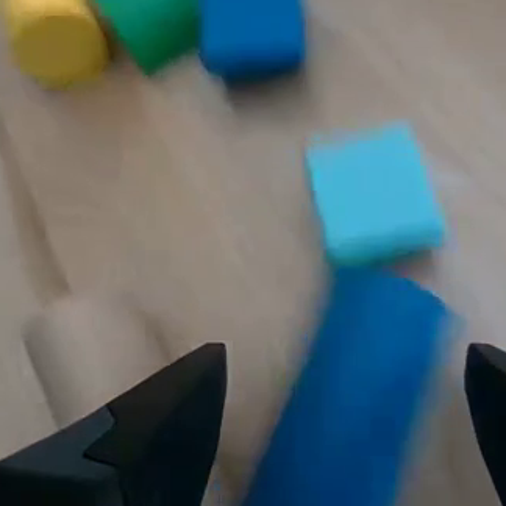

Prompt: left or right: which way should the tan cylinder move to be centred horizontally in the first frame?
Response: right

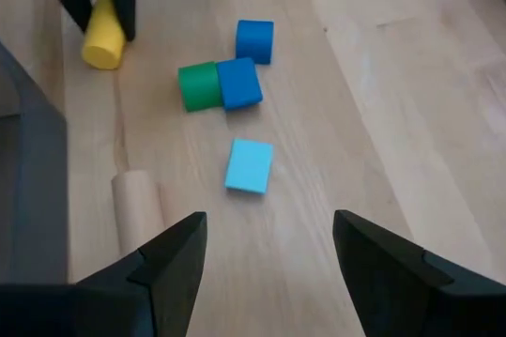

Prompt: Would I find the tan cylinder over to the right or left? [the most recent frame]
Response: left

